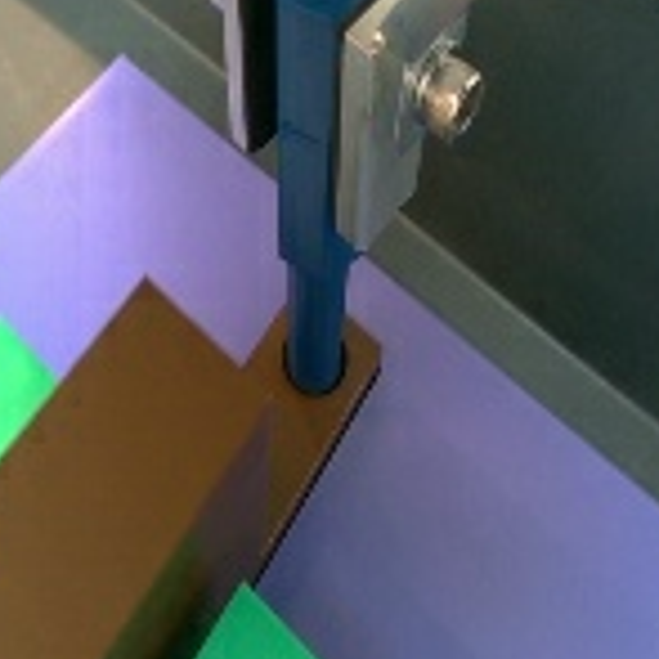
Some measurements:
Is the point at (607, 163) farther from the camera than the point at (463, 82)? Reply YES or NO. YES
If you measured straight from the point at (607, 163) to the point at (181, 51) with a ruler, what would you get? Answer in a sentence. The distance is about 19.7 centimeters.
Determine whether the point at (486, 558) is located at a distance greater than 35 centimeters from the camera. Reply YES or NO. NO
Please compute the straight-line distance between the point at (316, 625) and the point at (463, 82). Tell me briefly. Best guess: 11.6 centimeters.
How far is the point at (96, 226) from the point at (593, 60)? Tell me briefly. Around 17.4 centimeters, point to point.
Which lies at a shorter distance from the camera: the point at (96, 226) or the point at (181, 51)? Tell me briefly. Going with the point at (96, 226).
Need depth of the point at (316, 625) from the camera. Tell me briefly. Looks like 18.6 centimeters.
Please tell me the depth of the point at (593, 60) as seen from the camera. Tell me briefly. 24.4 centimeters from the camera.
